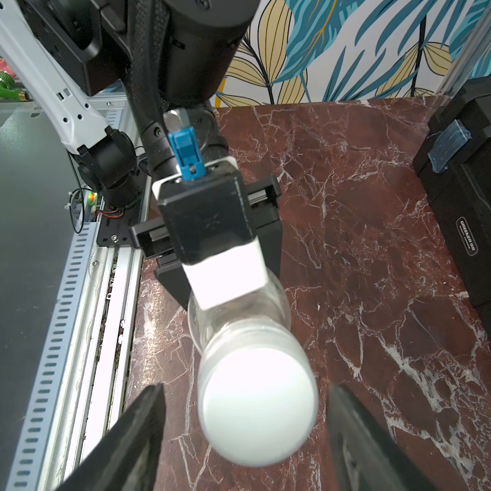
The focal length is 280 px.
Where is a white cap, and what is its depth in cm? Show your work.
Pixel: (256, 381)
Edges: (198, 392), (317, 392)
Span in the image = 317 - 198 = 119 px
Physical span ~ 3.6 cm
Distance from the camera = focal length * physical span / span in the image = 280 * 3.6 / 119 = 8.5 cm
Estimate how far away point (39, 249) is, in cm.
50.2
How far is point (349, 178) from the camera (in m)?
0.568
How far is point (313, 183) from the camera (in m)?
0.564
